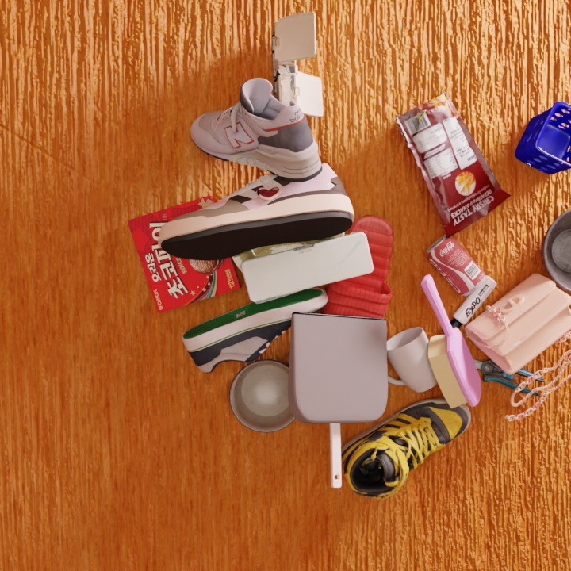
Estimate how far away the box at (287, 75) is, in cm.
108.4
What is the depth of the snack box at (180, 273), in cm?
115.2
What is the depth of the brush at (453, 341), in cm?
115.3
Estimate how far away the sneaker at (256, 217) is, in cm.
109.9
